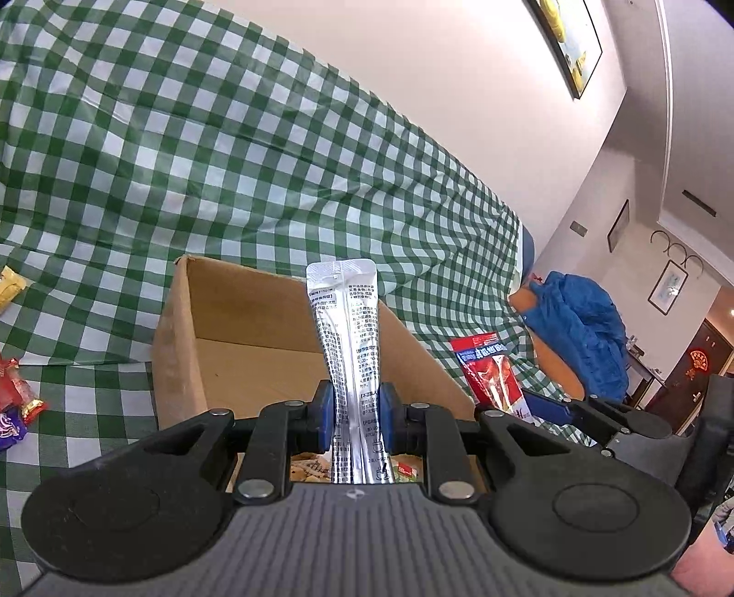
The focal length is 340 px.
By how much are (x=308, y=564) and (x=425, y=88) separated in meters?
0.983

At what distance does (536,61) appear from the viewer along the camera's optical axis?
915 mm

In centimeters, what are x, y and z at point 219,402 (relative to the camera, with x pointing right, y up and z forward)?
(-13.2, -9.0, 29.8)

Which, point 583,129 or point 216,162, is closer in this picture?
point 216,162

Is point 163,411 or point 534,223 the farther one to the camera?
point 534,223

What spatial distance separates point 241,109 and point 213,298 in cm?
33.1

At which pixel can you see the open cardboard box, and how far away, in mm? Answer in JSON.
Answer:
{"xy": [176, 339], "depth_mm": 229}

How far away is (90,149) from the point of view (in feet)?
1.005

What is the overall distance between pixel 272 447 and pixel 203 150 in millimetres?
511

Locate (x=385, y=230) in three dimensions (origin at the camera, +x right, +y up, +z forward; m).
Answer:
(0.058, 0.164, 0.722)

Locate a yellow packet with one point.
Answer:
[10,285]

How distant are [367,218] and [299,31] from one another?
0.444 meters

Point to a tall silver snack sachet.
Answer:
[346,330]

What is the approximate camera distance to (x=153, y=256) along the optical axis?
443mm

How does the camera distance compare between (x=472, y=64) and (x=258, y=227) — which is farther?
(x=472, y=64)

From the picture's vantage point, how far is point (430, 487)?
0.061m

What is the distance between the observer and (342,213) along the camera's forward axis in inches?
25.75

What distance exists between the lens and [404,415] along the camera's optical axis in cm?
10.4

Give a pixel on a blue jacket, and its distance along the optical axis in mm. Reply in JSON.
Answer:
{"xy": [582, 330], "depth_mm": 1011}

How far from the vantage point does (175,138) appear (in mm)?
410

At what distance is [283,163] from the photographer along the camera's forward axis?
54.3 cm

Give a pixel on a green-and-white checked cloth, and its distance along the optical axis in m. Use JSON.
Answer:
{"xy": [230, 152], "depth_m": 0.479}
